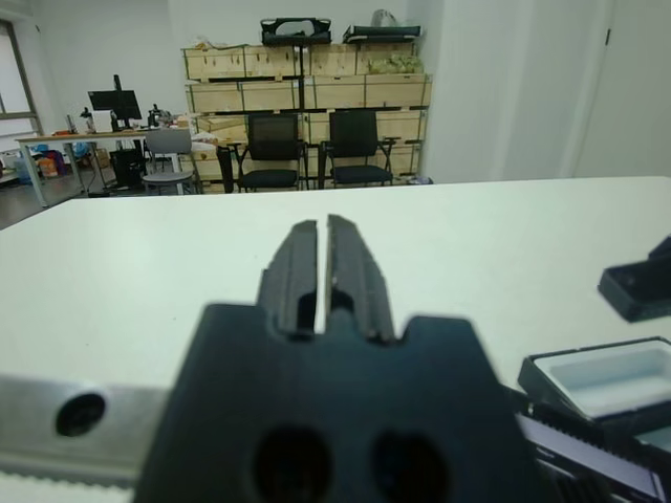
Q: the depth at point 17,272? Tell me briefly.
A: 0.38 m, roughly.
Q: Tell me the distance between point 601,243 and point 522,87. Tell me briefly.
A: Looks like 2.74 m.
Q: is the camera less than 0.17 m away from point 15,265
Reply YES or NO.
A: NO
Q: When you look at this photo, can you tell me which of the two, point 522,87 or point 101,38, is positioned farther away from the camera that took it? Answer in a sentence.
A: Point 101,38 is more distant.
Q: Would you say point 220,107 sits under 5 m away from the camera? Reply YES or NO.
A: YES
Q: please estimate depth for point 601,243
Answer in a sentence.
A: It's 0.39 m away.
